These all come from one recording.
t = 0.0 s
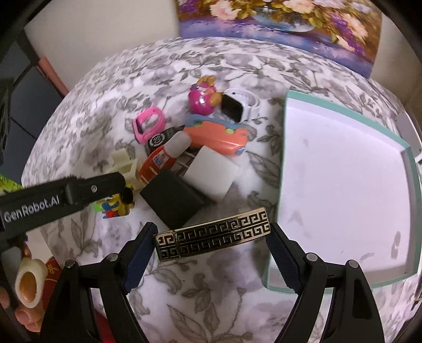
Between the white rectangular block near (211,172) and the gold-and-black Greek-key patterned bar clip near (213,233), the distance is 6.2 centimetres.
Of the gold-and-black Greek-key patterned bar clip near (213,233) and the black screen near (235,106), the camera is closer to the gold-and-black Greek-key patterned bar clip.
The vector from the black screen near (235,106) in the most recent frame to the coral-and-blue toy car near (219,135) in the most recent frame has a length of 5.3 centimetres.
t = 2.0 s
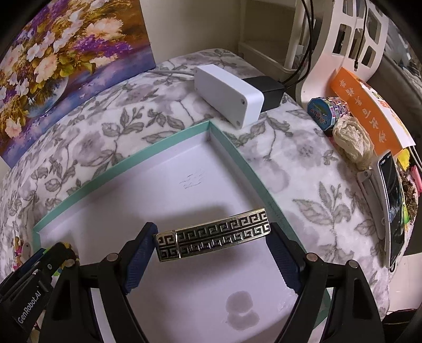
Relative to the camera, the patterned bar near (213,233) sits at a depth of 10.3 centimetres.
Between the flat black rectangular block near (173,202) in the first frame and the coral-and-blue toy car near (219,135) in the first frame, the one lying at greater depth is the coral-and-blue toy car.
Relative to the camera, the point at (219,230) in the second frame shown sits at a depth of 10.4 centimetres.
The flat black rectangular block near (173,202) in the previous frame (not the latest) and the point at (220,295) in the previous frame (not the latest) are 10.4 centimetres apart.
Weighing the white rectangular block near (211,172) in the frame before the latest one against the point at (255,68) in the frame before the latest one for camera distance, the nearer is the white rectangular block near (211,172) in the frame before the latest one.
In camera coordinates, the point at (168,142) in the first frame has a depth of 15.3 centimetres.
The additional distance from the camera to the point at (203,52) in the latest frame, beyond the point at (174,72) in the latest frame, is 4.8 centimetres.
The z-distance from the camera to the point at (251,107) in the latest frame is 16.2 centimetres.
